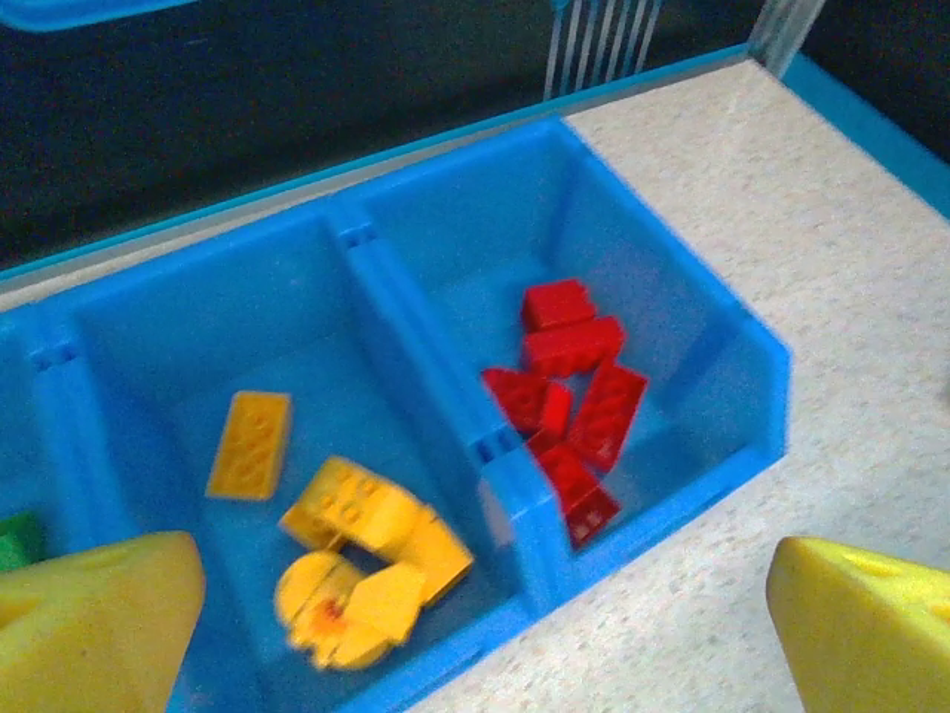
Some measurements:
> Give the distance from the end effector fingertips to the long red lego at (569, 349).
10.9 inches
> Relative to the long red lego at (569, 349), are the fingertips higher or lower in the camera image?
lower
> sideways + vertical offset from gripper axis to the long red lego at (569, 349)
2.1 inches right; 3.5 inches down
